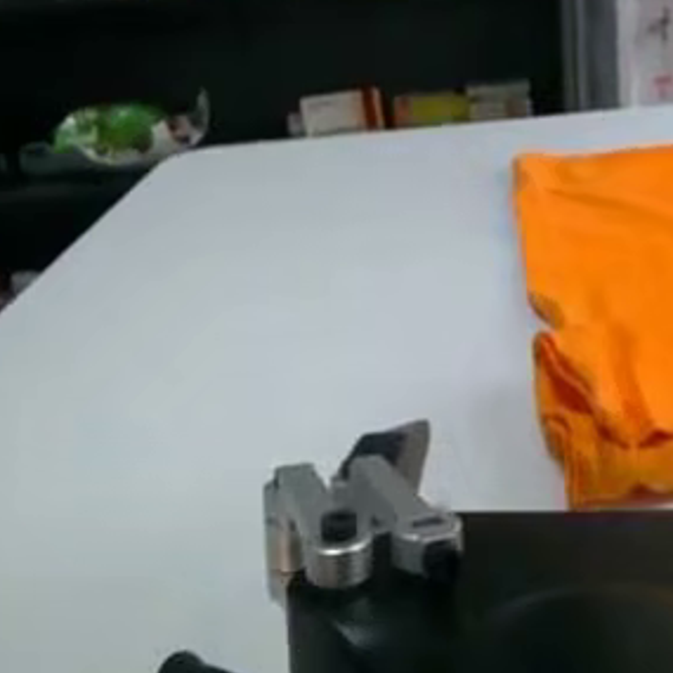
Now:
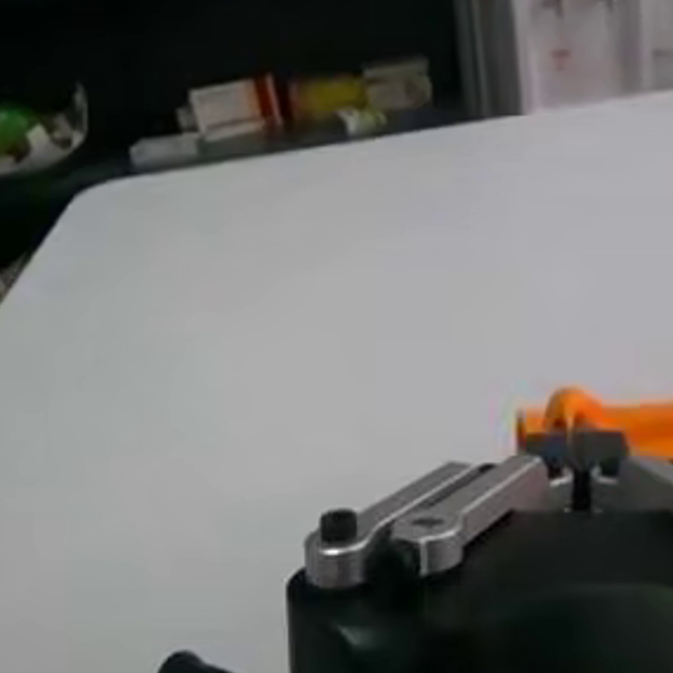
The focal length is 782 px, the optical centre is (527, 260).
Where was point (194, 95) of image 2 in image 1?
[305, 103]
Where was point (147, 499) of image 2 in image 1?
[162, 423]
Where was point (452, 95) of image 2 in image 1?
hidden
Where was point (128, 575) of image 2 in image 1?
[128, 488]
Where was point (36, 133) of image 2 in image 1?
[160, 128]
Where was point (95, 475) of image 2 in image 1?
[120, 398]
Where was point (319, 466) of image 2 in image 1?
[333, 409]
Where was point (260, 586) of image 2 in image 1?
[250, 513]
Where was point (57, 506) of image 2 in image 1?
[79, 421]
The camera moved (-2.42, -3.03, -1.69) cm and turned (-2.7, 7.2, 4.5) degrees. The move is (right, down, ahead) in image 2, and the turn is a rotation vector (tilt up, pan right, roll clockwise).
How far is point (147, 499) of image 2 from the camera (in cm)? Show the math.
In image 1: (162, 423)
Lens distortion: small
With the camera's turn undone = (162, 423) rotated by (2.7, -7.2, -4.5) degrees = (53, 428)
Parallax in x = 53 - 147 = -94 px
Pixels from centre = 53 - 527 = -474 px
Depth = (focal length * move right - pixels from centre * move ahead) / parallax = (782 * (-2.42) - (-474) * (-1.69)) / (-94) = (-1892.44 - 801.06) / (-94) = -2693.5 / (-94) = 28.7 cm
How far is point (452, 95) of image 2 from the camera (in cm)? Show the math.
In image 1: hidden, so can't triangulate
Depth ~ 179.5 cm
